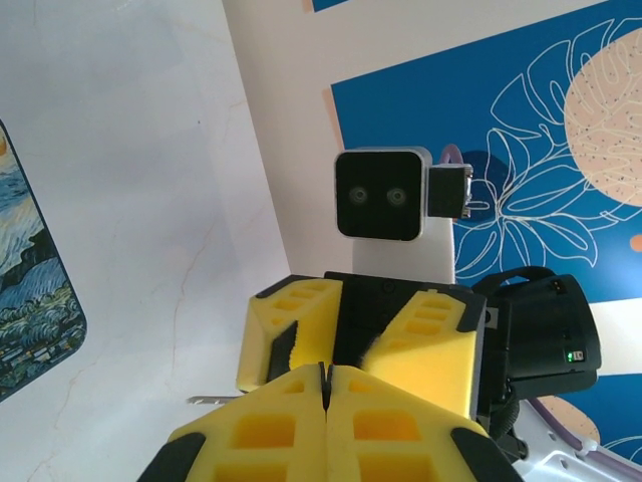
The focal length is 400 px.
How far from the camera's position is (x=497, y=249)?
62.0cm

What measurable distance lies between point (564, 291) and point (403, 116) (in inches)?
17.62

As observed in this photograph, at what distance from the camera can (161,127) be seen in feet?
1.35

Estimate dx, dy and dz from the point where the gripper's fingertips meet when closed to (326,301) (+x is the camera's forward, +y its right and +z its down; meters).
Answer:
(0.063, 0.000, -0.011)

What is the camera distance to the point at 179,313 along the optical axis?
389mm

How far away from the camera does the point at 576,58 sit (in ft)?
1.76

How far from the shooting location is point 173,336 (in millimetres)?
376

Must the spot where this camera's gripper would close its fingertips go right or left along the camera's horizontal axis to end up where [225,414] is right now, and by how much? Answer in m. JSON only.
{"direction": "left", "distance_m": 0.019}

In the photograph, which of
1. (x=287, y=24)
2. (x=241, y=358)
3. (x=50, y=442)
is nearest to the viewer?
(x=241, y=358)

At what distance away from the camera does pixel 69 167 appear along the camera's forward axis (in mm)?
301

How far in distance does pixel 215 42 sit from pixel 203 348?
0.42 metres

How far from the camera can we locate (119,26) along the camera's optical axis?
380 mm

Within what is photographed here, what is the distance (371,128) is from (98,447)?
1.759 ft

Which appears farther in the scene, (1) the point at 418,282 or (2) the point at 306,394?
(1) the point at 418,282

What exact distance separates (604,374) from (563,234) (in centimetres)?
23.9

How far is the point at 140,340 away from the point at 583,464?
0.36 meters

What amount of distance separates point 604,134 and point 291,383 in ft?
2.10

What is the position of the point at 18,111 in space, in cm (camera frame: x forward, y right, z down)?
(27.0, -21.0, -8.9)

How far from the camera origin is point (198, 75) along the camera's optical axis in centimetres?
49.7

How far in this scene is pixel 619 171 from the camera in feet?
1.81

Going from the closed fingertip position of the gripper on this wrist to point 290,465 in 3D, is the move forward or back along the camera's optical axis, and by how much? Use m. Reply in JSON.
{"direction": "back", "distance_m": 0.037}

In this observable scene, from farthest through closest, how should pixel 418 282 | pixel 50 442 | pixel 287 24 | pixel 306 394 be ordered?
pixel 287 24 > pixel 50 442 > pixel 418 282 > pixel 306 394

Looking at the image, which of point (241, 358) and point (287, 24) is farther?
point (287, 24)

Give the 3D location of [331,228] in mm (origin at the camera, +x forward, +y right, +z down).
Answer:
(683, 17, -21)

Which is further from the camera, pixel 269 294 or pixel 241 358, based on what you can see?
pixel 269 294

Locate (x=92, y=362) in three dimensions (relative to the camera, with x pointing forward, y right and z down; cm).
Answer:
(29.1, -17.0, 9.0)

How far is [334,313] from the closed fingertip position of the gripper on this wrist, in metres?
0.07
